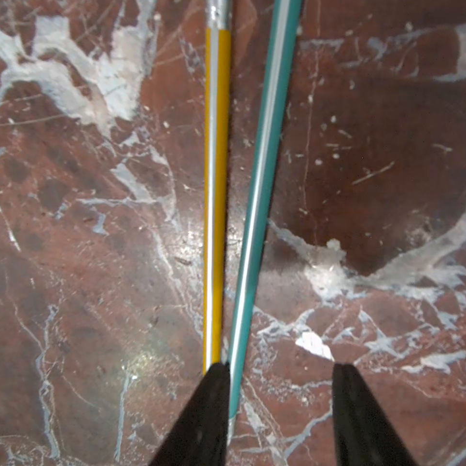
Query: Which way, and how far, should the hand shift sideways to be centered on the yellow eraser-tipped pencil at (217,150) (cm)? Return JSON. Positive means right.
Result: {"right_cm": -2.1}
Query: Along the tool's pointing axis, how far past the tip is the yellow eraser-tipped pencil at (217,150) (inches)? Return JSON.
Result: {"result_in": 1.4}
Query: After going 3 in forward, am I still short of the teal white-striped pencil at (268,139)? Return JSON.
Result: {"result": false}
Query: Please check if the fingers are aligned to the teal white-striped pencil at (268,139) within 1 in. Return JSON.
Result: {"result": false}
